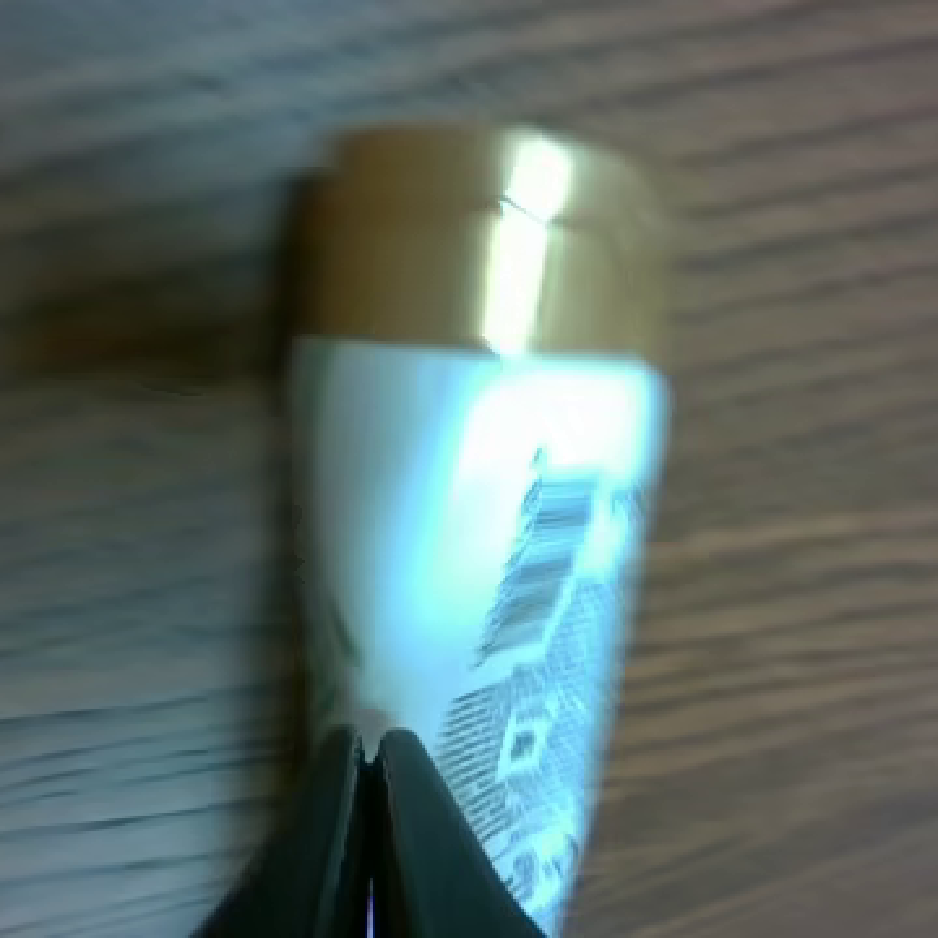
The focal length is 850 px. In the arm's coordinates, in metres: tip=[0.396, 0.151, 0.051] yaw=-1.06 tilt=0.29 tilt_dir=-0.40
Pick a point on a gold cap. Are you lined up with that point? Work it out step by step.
Gold cap: pixel (454, 186)
Where the gripper would land: (291, 583)
Offset right in the picture ≈ 0.024 m
Offset up in the picture ≈ 0.067 m
Picture right, in the arm's axes = (cos(yaw), sin(yaw)) = (cos(-1.06), sin(-1.06)) = (0.489, -0.872)
Picture up, in the arm's axes = (-sin(yaw), cos(yaw)) = (0.872, 0.489)
Move = offset right × picture right + offset up × picture up = 0.024 × (0.489, -0.872) + 0.067 × (0.872, 0.489) = (0.070, 0.012) m
Target = tip + move = (0.396, 0.151) + (0.070, 0.012) = (0.466, 0.163) m
Length of the move = √(0.070² + 0.012²) = 0.071 m
Lined up (within 0.02 m)? 0.071 ≥ 0.02, so no
